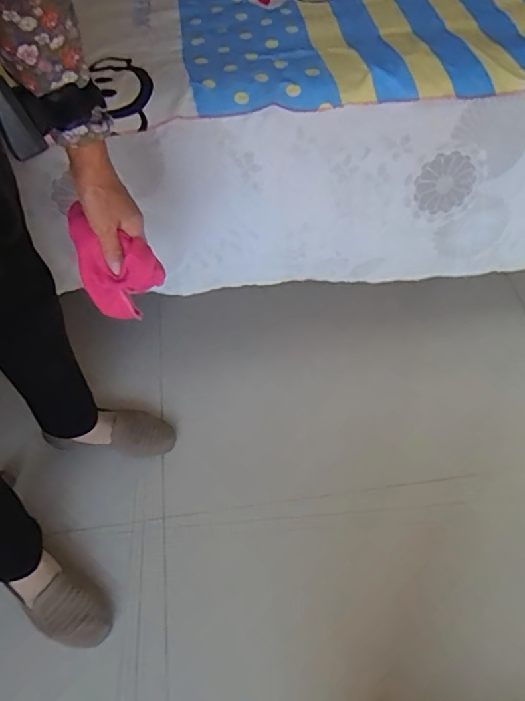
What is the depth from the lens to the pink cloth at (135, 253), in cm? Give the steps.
Edge pixels: (67, 221), (165, 279)
True size parallel to the image plane ~ 13.7 cm
Apparent size = sqrt((165 - 67)**2 + (279 - 221)**2) = 114 px
Focal length ~ 530 px
Depth = focal length * true size / apparent size = 530 * 13.7 / 114 = 63.7 cm
